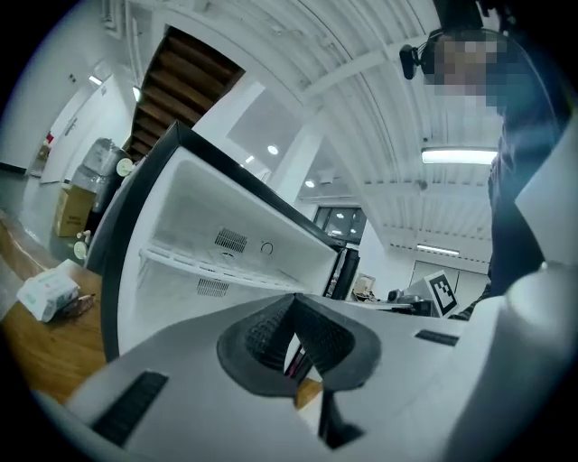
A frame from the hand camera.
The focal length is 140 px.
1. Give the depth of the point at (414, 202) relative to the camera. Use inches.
The depth is 83.0 in.
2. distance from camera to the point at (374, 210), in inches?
Its depth is about 117.4 in.
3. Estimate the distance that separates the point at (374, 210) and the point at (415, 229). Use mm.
About 1394 mm.
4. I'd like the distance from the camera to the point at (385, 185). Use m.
Roughly 2.189 m.
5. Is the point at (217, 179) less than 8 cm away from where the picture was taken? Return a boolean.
False
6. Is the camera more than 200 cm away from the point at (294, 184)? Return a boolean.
False
